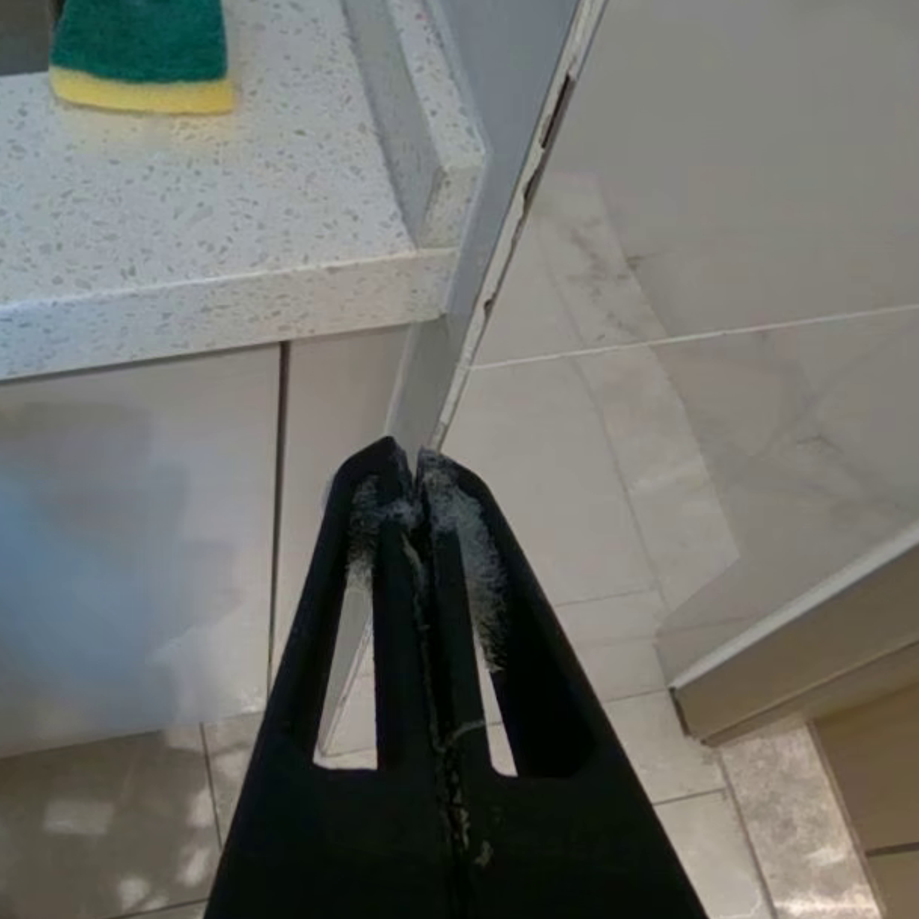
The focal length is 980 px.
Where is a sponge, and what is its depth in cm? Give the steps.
Position in the image: (142, 23)
Endpoints: (53, 43), (225, 43)
Size in the image = 225 − 53 = 172 px
Physical size ≈ 5.5 cm
Distance from the camera = focal length × physical size ÷ size in the image = 980 × 5.5 ÷ 172 = 31.3 cm
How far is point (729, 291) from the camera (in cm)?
32.8
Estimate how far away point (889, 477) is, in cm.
52.6
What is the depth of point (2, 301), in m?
0.292
